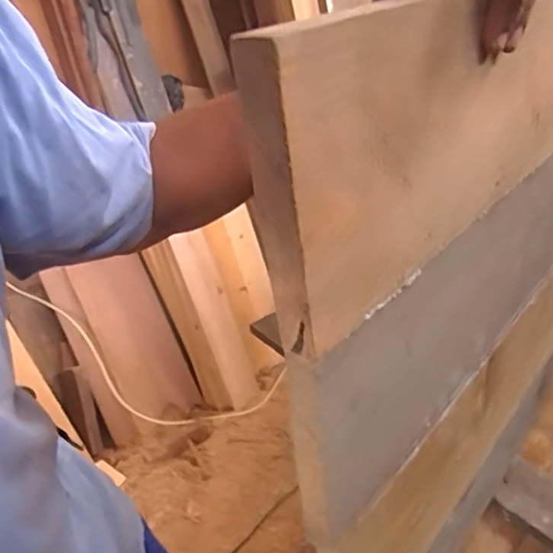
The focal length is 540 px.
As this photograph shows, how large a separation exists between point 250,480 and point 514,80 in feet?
4.573

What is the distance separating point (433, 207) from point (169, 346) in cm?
162.0

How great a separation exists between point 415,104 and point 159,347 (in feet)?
5.434

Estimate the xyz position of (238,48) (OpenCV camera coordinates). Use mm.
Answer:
(-12, -79, 198)

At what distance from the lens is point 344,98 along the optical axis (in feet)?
0.740

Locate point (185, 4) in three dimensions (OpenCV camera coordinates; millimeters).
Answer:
(-291, -900, 1924)

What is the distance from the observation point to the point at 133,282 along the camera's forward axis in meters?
1.826

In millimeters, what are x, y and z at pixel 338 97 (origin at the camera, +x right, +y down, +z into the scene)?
(26, -71, 222)

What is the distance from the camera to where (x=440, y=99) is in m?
0.288

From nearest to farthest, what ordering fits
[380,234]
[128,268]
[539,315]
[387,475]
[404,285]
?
[380,234] → [404,285] → [387,475] → [539,315] → [128,268]

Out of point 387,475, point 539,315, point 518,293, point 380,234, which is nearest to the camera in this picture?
point 380,234

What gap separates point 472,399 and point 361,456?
20.7 centimetres

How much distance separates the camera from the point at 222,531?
140.1cm

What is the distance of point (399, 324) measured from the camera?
322 millimetres

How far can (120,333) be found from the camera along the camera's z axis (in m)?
1.789

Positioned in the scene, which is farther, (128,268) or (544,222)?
(128,268)

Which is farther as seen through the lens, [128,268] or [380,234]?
[128,268]

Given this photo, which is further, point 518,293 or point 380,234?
point 518,293

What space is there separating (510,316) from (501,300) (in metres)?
0.044

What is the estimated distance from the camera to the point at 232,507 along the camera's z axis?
146.1 centimetres

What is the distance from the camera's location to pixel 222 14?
6.570 feet

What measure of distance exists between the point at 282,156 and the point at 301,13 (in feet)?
5.208

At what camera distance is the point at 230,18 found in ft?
6.697
